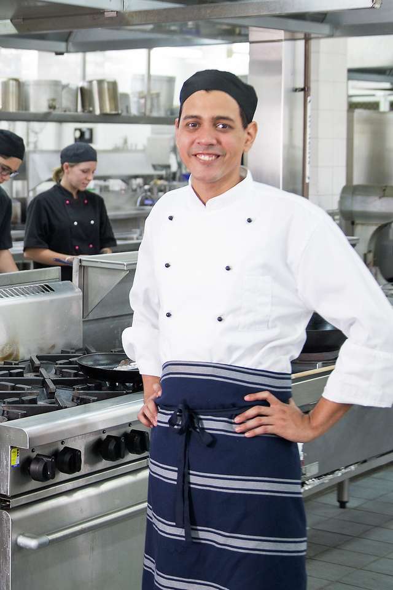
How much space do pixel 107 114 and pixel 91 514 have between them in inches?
194

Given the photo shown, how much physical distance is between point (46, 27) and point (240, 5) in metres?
0.76

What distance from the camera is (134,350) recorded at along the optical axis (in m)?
2.08

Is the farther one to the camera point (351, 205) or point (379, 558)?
point (351, 205)

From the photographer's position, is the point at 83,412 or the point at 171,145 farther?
the point at 171,145

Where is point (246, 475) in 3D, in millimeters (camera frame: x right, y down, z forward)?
(100, 361, 1773)

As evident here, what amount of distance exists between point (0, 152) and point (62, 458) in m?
1.98

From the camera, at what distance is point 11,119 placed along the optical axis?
624 cm

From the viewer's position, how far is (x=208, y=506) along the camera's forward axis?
1802 mm

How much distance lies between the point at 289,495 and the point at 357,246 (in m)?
3.83

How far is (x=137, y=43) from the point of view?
3.95 meters

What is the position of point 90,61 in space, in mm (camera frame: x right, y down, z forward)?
(-1060, -2332, 8852)

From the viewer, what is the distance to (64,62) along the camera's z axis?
852 cm

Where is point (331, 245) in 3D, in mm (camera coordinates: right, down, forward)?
(262, -96, 1712)

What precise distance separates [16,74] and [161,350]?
22.6 ft

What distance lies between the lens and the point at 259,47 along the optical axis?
14.1 feet

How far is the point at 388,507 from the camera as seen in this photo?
4199 mm

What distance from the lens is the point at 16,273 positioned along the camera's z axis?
10.6ft

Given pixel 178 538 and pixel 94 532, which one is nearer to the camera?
pixel 178 538

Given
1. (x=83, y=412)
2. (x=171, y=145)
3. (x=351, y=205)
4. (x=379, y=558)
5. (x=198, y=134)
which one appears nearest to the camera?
(x=198, y=134)

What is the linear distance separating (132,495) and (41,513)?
343mm

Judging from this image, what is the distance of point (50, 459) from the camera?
2227mm

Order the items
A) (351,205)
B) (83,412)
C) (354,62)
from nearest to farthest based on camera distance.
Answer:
(83,412) → (351,205) → (354,62)
